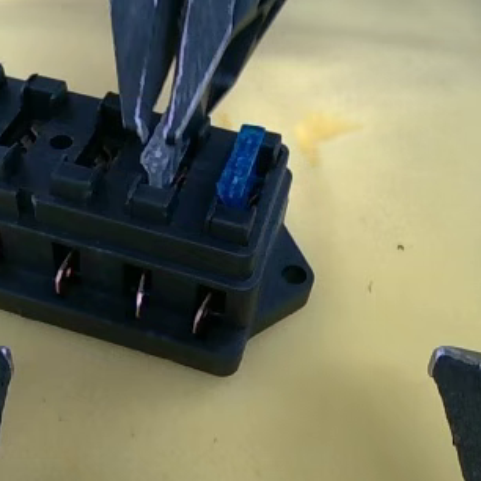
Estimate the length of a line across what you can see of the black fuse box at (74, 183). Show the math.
Actual size ≈ 4.9 cm
Edge pixels: (39, 320), (97, 99)
Size in pixels = √((97 - 39)² + (320 - 99)²) = 228 px
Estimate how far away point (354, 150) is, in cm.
17.2
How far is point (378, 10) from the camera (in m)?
0.222
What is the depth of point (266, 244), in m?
0.119
